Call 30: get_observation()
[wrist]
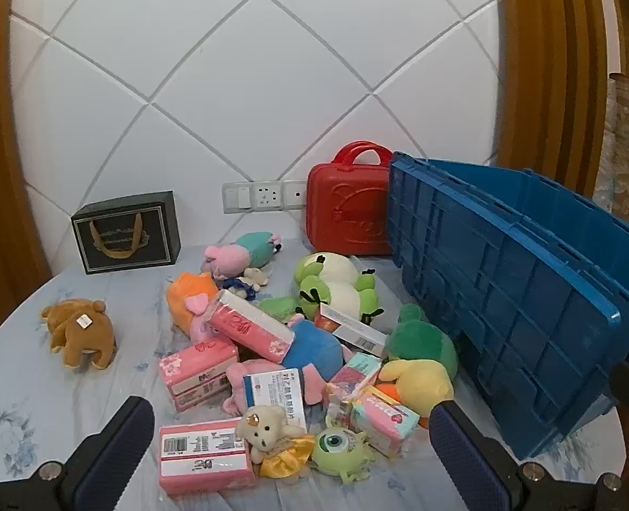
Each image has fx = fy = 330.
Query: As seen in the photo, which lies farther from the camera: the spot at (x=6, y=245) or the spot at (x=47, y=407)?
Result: spot at (x=6, y=245)
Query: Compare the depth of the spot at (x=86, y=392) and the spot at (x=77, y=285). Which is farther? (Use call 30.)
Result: spot at (x=77, y=285)
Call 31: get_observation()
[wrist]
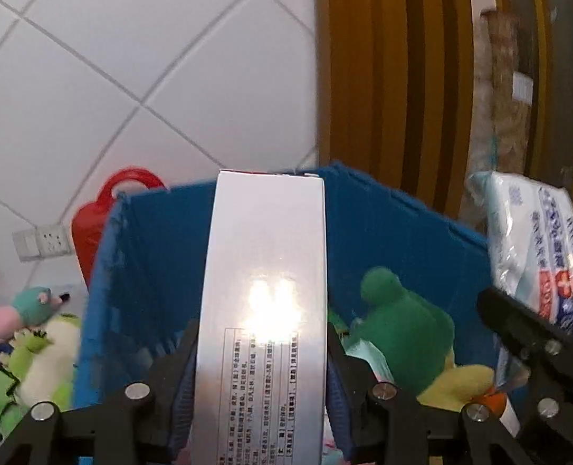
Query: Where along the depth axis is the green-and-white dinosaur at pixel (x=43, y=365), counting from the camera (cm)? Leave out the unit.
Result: 35.9
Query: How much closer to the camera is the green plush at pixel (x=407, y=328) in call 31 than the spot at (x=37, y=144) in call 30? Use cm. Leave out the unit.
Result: 25.5
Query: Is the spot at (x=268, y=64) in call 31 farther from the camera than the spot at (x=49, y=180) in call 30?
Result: yes
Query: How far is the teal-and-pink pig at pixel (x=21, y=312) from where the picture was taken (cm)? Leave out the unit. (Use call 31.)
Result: 51.0
